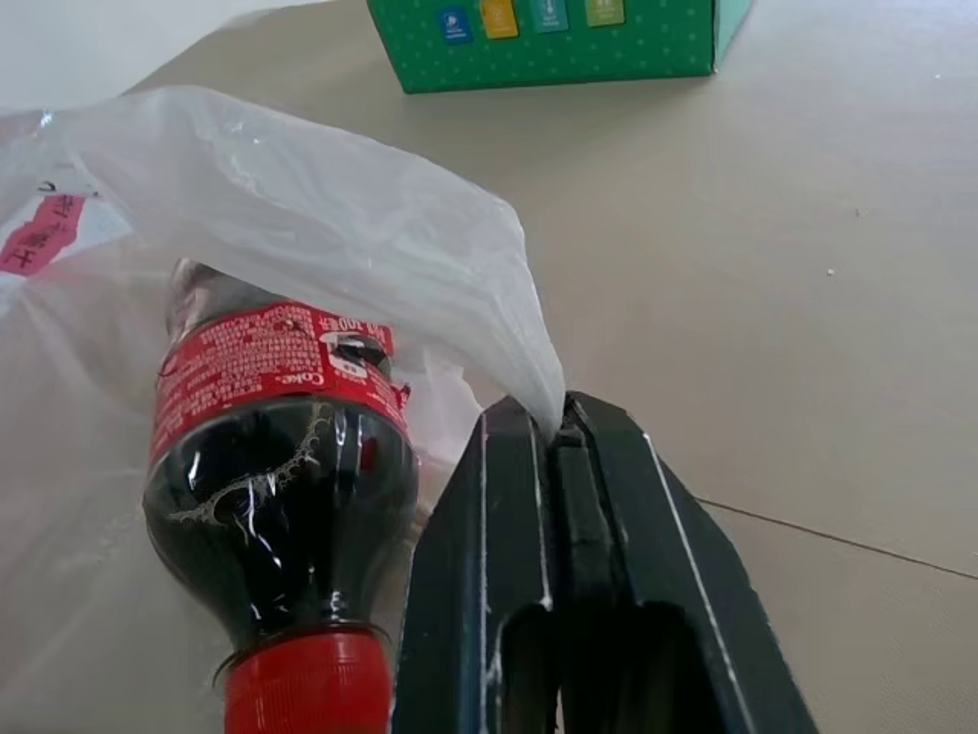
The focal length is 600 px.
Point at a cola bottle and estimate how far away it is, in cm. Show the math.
Location: (277, 461)
Endpoints: (145, 495), (409, 527)
Size in the image = sqrt((409 - 145)^2 + (527 - 495)^2) = 266 px
Real size ≈ 5.4 cm
Depth = focal length * real size / size in the image = 600 * 5.4 / 266 = 12.2 cm
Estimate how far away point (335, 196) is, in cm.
11.8
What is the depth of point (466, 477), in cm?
6.9
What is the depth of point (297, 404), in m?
0.115
